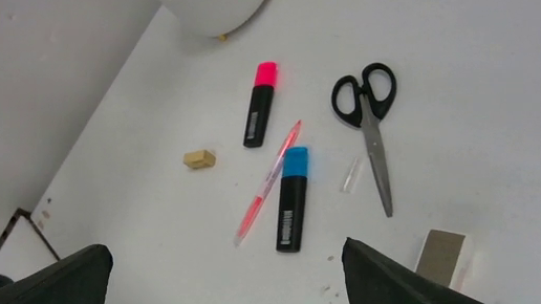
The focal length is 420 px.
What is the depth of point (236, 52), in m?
0.55
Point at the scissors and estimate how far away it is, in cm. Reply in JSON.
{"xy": [369, 110], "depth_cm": 39.0}
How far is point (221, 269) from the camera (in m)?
0.43
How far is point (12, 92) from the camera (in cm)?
65.7
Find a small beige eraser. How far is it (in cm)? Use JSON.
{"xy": [199, 158], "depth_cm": 48.1}
